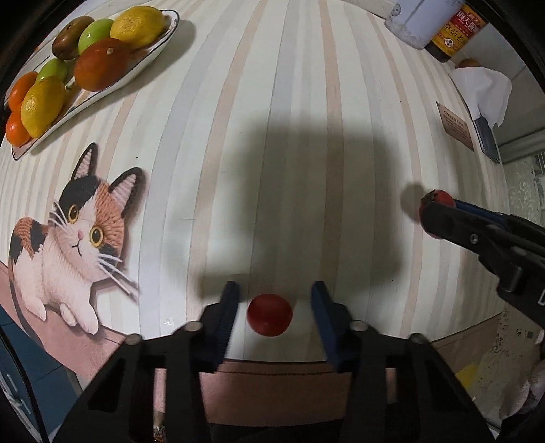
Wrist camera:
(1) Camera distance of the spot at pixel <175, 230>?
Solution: Roughly 12.5 cm.
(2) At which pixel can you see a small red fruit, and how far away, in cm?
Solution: <270, 314>, 11.0 cm
